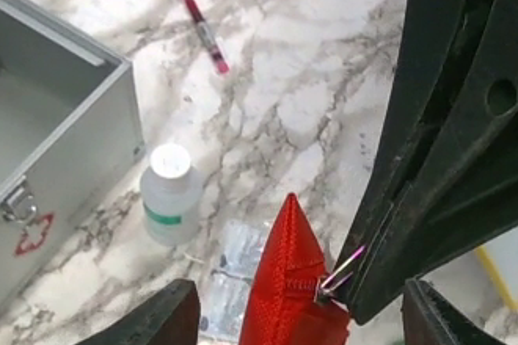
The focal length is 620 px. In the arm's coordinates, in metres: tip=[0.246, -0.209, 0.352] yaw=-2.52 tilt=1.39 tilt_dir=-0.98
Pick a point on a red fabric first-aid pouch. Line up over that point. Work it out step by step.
Red fabric first-aid pouch: pixel (294, 337)
Spot straight below the gripper: (287, 333)
Offset right in the image ≈ 0.002 m
Offset up in the image ≈ 0.000 m
Image right, in the arm's axes = (cos(yaw), sin(yaw)) = (cos(-2.52), sin(-2.52)) = (-0.813, -0.582)
Image up, in the arm's axes = (-sin(yaw), cos(yaw)) = (0.582, -0.813)
Move = offset right × image right + offset up × image up = 0.002 × (-0.813, -0.582) + 0.000 × (0.582, -0.813) = (-0.002, -0.001) m
New position = tip + move = (0.246, -0.209) + (-0.002, -0.001) = (0.244, -0.210) m
Distance to move = √((-0.002)² + (-0.001)²) = 0.002 m
Lined up to begin with (within 0.02 m)? 0.002 < 0.02, so yes
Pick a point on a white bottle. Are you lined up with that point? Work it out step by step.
White bottle: pixel (171, 181)
Spot straight below the gripper: (287, 333)
Offset right in the image ≈ -0.064 m
Offset up in the image ≈ 0.172 m
Image right, in the arm's axes = (cos(yaw), sin(yaw)) = (cos(-2.52), sin(-2.52)) = (-0.813, -0.582)
Image up, in the arm's axes = (-sin(yaw), cos(yaw)) = (0.582, -0.813)
Move = offset right × image right + offset up × image up = -0.064 × (-0.813, -0.582) + 0.172 × (0.582, -0.813) = (0.152, -0.103) m
New position = tip + move = (0.246, -0.209) + (0.152, -0.103) = (0.398, -0.312) m
Distance to move = √(0.152² + (-0.103)²) = 0.184 m
Lined up (within 0.02 m)? 0.184 ≥ 0.02, so no
